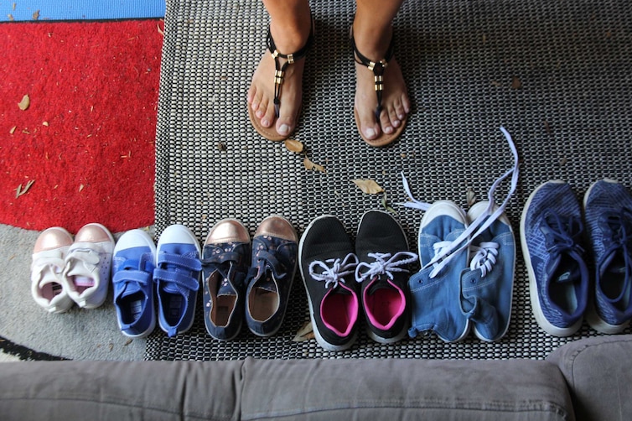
> Quick check: width of the blue knit running sneaker @ [555, 257]?
approx. 9.9 cm
> Quick check: width of the black sneaker @ [330, 282]?
approx. 8.8 cm
> Could you tell me how long the blue knit running sneaker @ [555, 257] is in the real world?
approx. 26.4 cm
> From the image, estimate how long the black sneaker @ [330, 282] really is.
approx. 23.1 cm
> What's the camera's distance to the blue knit running sneaker @ [555, 257]?
approx. 96.0 cm
